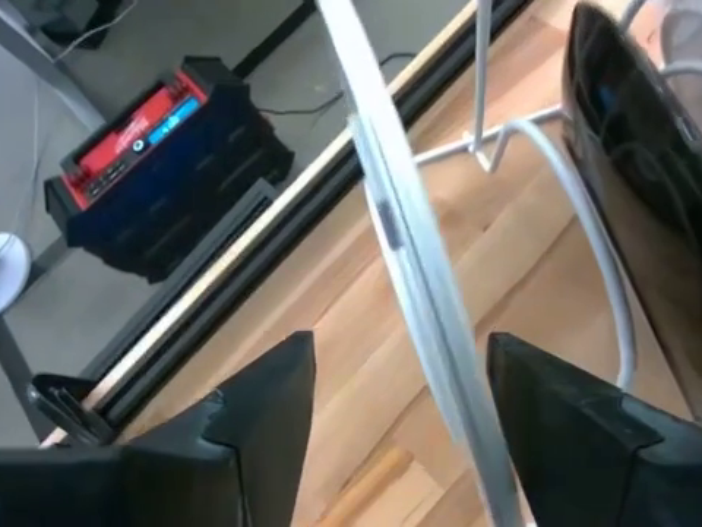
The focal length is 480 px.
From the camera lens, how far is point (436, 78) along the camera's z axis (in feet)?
1.16

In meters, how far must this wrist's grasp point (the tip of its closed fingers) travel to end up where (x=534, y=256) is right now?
0.22

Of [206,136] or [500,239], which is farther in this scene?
[206,136]

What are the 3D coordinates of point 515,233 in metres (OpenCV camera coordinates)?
(0.108, -0.020, 0.309)

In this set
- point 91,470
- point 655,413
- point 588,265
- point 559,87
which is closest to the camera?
point 91,470

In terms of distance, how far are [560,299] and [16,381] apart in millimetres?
1663

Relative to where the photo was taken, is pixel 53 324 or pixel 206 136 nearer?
pixel 206 136

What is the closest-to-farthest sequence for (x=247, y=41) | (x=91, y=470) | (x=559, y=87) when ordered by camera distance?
(x=91, y=470)
(x=559, y=87)
(x=247, y=41)

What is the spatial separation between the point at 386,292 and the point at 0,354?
165.1 cm

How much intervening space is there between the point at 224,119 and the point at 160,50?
0.88 m

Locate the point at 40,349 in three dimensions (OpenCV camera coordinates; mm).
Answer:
(-958, 264, 1464)

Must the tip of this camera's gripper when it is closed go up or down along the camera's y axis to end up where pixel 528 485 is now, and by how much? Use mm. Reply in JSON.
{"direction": "down", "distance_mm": 20}

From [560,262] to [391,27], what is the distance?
1.42 metres

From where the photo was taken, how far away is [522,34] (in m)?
0.36

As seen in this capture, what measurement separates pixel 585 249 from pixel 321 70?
1384 millimetres

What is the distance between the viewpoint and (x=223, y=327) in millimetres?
345

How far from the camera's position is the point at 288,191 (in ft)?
1.19

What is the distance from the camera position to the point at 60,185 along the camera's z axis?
3.545 ft

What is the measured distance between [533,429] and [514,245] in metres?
0.24

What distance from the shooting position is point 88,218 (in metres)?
1.06

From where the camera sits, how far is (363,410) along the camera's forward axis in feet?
0.98

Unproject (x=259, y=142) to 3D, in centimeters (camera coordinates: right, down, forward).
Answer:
(-23.4, -31.0, 122.6)

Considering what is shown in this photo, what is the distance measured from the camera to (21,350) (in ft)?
4.86

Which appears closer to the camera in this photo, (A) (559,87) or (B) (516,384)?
(B) (516,384)

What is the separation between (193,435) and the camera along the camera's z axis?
61mm

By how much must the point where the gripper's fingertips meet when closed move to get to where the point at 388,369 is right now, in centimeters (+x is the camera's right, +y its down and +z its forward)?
(1.2, 4.8, 19.4)

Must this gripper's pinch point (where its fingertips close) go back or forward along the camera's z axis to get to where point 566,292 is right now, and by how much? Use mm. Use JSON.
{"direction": "forward", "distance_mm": 179}
